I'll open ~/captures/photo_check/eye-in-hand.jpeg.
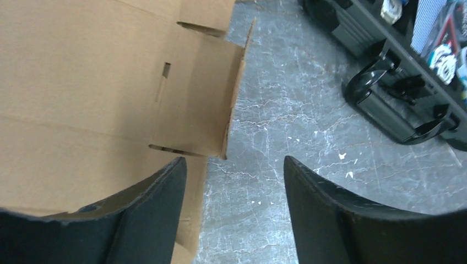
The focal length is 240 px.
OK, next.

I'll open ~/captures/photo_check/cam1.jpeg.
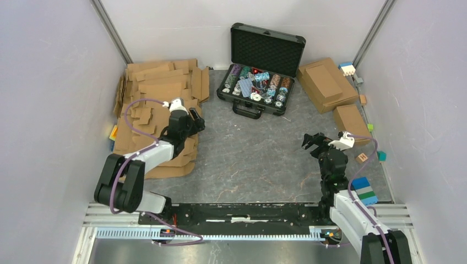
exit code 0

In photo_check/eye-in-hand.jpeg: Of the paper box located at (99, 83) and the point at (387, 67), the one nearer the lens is the paper box located at (99, 83).
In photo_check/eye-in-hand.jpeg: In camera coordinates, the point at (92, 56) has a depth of 15 centimeters.
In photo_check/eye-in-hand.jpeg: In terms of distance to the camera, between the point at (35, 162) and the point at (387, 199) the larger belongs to the point at (387, 199).
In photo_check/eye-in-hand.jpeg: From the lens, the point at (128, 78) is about 16 centimeters away.
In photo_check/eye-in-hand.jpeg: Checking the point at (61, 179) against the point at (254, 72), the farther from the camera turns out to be the point at (254, 72).
